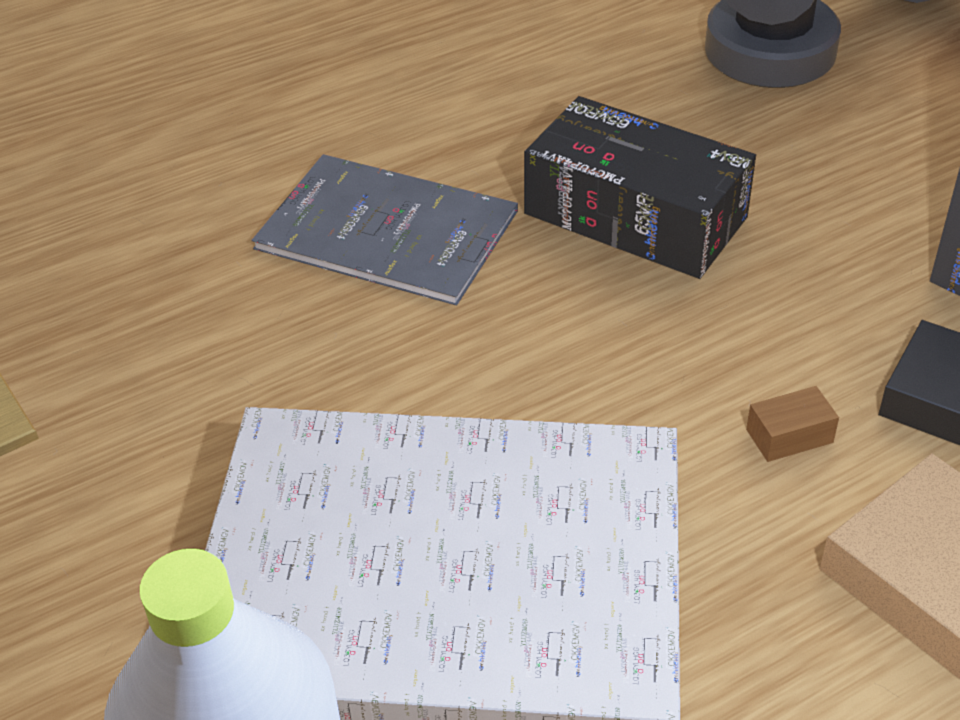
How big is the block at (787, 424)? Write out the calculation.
Physical size ≈ 5.7 cm
Endpoints: (750, 435), (834, 411)
Size in the image = √((834 − 750)² + (435 − 411)²) = 87 px
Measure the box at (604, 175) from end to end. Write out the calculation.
Physical size ≈ 17.5 cm
Endpoints: (526, 149), (743, 221)
Size in the image = √((743 − 526)² + (221 − 149)²) = 229 px
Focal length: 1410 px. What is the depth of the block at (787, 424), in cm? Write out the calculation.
Depth = focal length × physical size ÷ size in the image = 1410 × 5.7 ÷ 87 = 92.4 cm
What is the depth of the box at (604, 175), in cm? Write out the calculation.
Depth = focal length × physical size ÷ size in the image = 1410 × 17.5 ÷ 229 = 107.8 cm
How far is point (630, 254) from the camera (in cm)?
107.5
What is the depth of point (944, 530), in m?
0.840
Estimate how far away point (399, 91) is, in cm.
123.7
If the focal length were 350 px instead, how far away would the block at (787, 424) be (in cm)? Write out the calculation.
Depth = focal length × physical size ÷ size in the image = 350 × 5.7 ÷ 87 = 22.9 cm
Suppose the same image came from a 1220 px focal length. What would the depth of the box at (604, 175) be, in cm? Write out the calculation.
Depth = focal length × physical size ÷ size in the image = 1220 × 17.5 ÷ 229 = 93.2 cm
